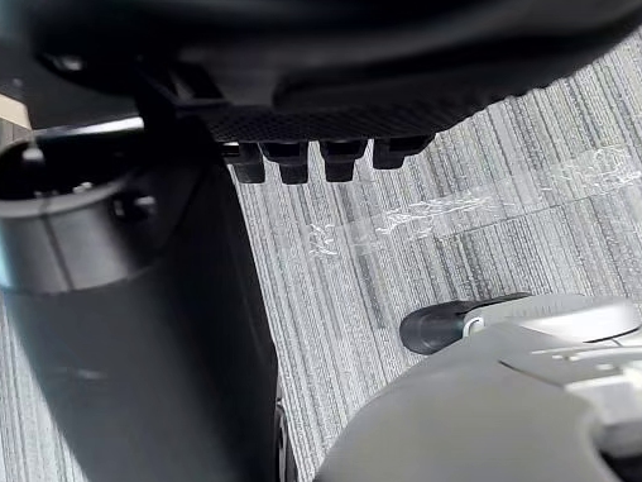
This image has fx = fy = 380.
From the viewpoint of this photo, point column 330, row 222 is 61.9 cm away.
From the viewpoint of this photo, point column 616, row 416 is 10.0 cm away.
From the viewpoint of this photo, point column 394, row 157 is 11.8 cm away.
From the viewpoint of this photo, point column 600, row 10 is 5.3 cm away.
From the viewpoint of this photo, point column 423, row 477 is 11.4 cm away.
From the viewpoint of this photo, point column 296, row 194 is 63.8 cm away.
